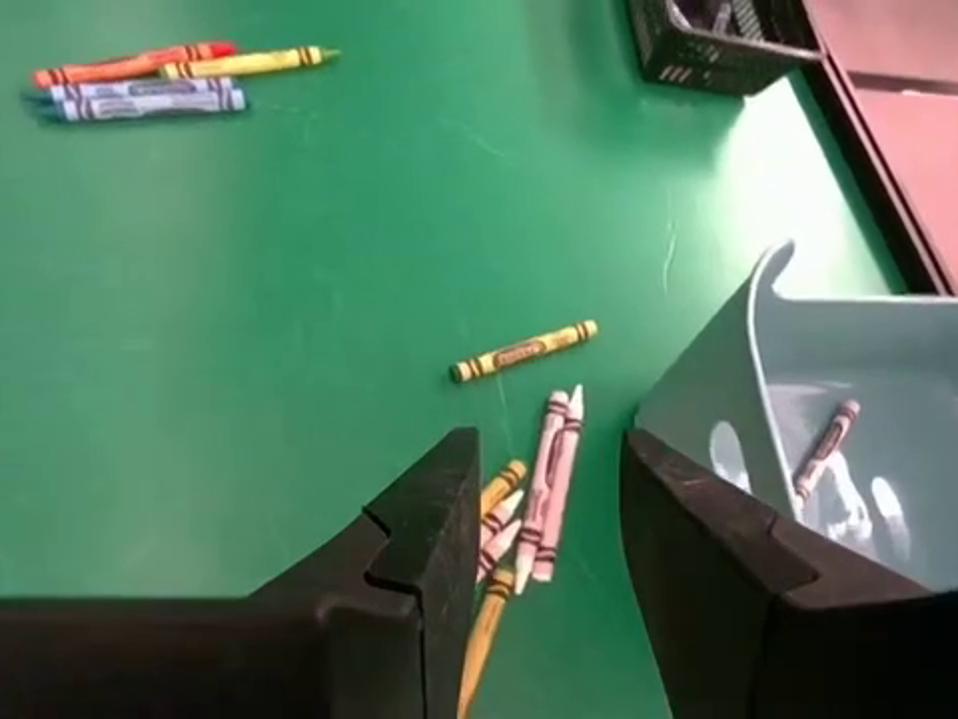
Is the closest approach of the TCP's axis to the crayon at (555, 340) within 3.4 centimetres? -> No.
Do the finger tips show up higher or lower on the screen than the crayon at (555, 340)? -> Lower.
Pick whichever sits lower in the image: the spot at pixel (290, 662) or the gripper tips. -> The spot at pixel (290, 662).
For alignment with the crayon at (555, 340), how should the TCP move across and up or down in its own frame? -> Right by 1.6 centimetres; down by 5.0 centimetres.
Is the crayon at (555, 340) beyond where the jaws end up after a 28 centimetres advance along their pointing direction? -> No.
